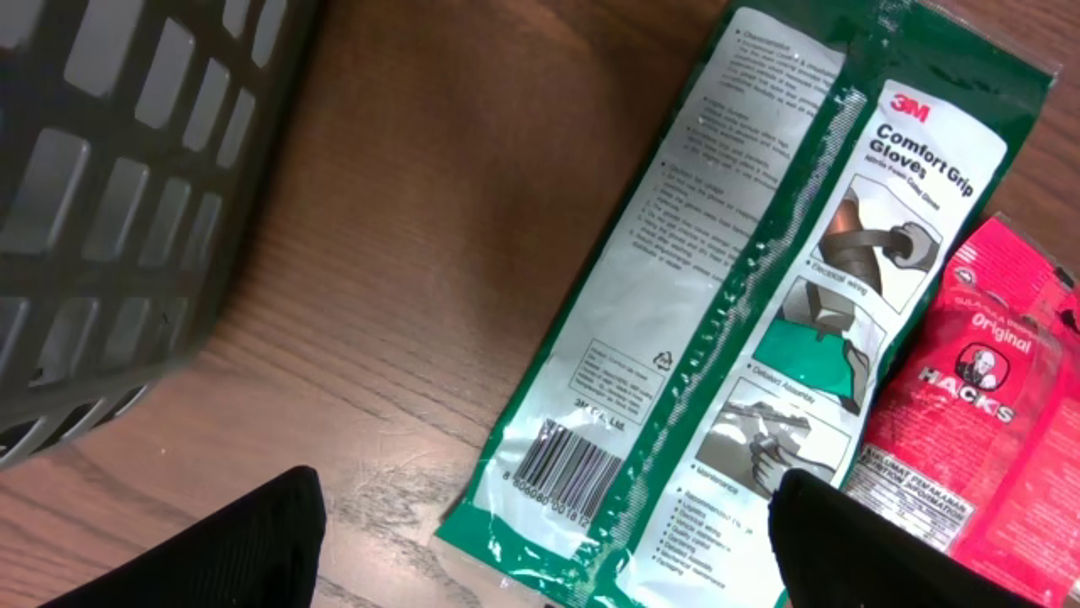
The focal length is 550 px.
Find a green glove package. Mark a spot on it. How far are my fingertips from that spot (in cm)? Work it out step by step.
Where the fingertips would meet: pixel (533, 504), depth ~ 9.5 cm
Green glove package: pixel (853, 120), depth ~ 22.1 cm
Forward = object depth - fingertip depth = 22.1 - 9.5 = 12.6 cm
Right of the fingertips ~ 12.9 cm
Down from the fingertips ~ -11.1 cm
Straight-line distance = sqrt(forward**2 + right**2 + down**2) = sqrt(12.6**2 + 12.9**2 + (-11.1)**2) = 21.2 cm
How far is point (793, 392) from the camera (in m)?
0.219
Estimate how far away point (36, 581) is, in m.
0.225
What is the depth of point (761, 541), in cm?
22.1
